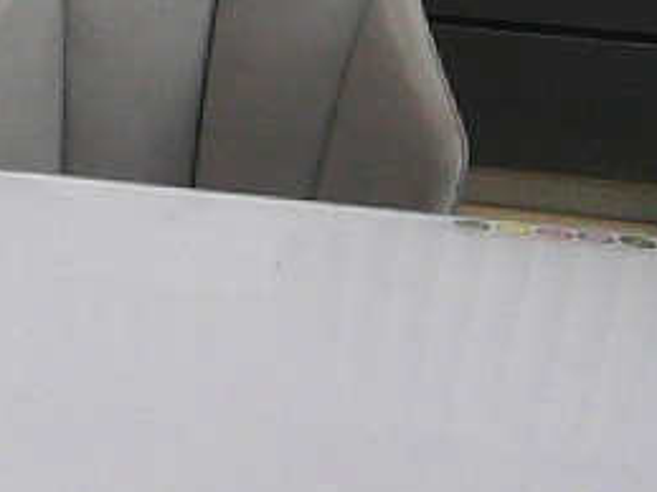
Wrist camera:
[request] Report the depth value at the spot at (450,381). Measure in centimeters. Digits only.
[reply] 63.8
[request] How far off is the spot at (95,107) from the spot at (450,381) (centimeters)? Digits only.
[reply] 60.4
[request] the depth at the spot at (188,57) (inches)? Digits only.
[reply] 45.8
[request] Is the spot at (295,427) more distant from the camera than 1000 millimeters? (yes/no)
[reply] No
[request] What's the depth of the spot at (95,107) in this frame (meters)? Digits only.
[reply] 1.139
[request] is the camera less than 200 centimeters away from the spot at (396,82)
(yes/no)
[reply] Yes
